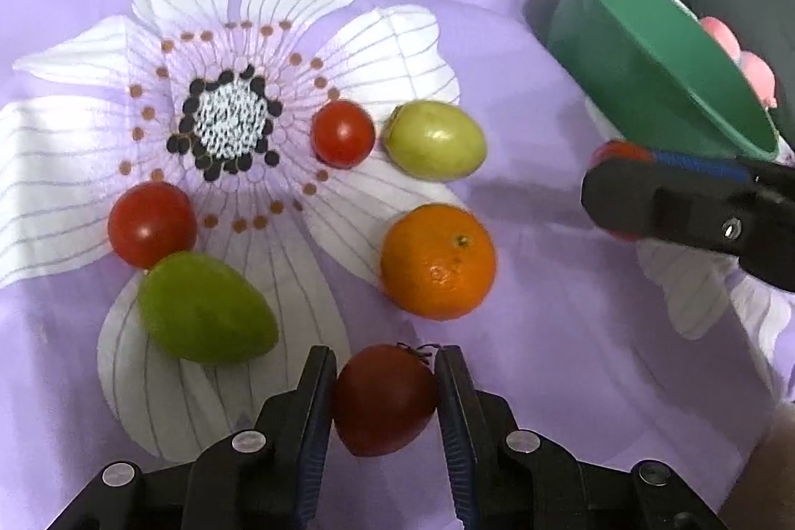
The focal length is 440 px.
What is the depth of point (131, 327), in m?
0.122
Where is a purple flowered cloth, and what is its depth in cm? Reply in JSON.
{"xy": [105, 41], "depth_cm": 15.4}
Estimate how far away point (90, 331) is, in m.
0.112
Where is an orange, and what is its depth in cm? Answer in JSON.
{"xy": [436, 262], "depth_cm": 14.5}
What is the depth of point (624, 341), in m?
0.182
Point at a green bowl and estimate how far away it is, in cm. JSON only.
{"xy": [644, 61], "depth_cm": 19.4}
